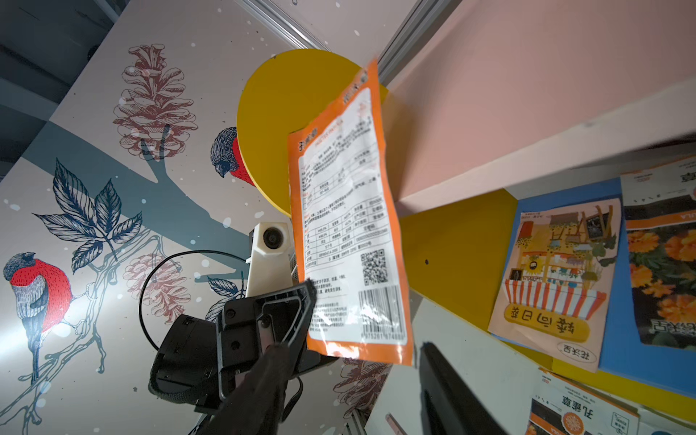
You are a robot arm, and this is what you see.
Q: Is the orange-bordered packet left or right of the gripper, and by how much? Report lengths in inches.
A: 0.1 inches left.
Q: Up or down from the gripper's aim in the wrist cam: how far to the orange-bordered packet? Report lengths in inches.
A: 0.4 inches up.
